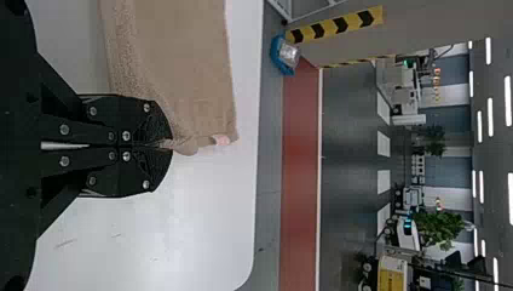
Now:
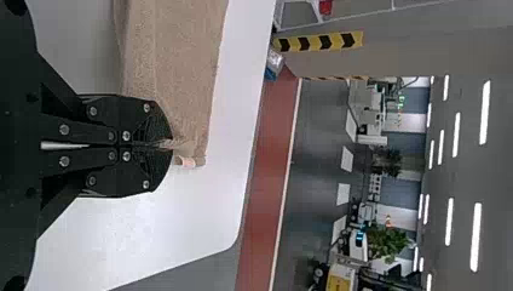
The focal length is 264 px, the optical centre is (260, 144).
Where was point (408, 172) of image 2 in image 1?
[454, 149]
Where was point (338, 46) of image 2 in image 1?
[355, 27]
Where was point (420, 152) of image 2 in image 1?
[466, 125]
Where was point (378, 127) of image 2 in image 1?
[413, 105]
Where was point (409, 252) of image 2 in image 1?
[467, 235]
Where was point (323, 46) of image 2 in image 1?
[339, 30]
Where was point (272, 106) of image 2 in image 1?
[294, 101]
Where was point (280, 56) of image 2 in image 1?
[294, 48]
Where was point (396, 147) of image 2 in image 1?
[437, 123]
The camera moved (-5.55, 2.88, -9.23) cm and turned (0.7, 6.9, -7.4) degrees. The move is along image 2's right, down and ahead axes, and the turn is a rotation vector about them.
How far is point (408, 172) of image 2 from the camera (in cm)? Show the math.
In image 1: (454, 149)
Lens distortion: small
Corrected for the turn = (454, 149) rotated by (-0.7, -6.9, 7.4) degrees = (407, 173)
Shift in x = 407 - 408 = -1 px, too small to triangulate
Depth ≈ 1394.9 cm
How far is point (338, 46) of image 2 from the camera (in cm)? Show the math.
In image 1: (355, 27)
Lens distortion: small
Corrected for the turn = (355, 27) rotated by (-0.7, -6.9, 7.4) degrees = (333, 46)
Shift in x = 333 - 338 = -5 px, too small to triangulate
Depth ≈ 220.7 cm
